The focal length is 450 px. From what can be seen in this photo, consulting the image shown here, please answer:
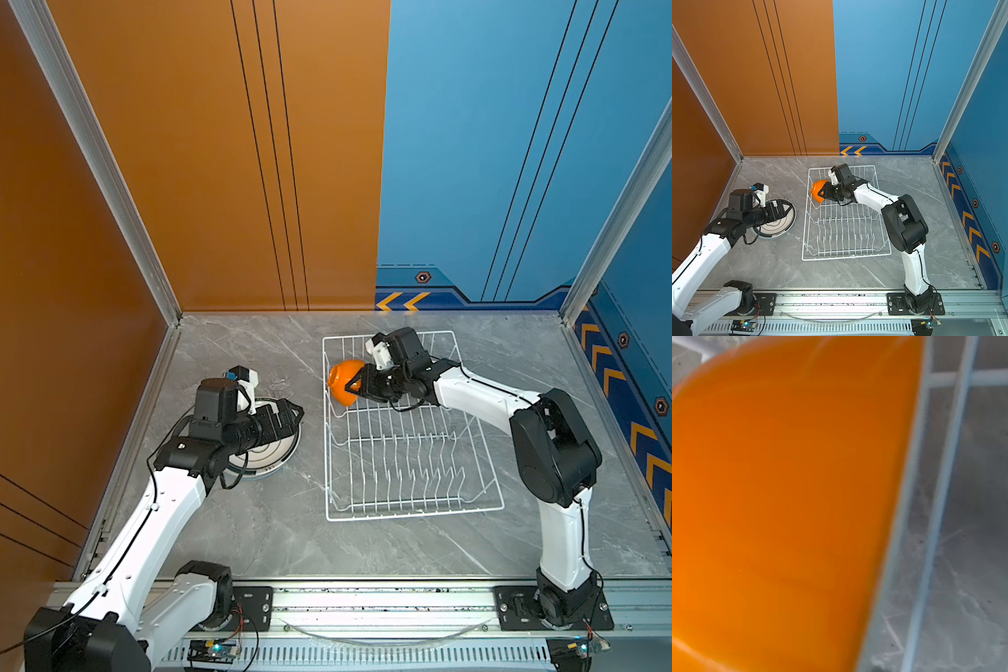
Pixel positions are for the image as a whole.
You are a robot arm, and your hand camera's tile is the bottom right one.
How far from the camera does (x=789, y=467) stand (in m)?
0.061

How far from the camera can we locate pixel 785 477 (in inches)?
2.37

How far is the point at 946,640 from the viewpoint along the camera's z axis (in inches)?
6.58

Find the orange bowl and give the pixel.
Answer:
[724, 592]

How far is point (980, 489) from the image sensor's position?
167 millimetres

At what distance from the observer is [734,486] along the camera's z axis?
61 millimetres
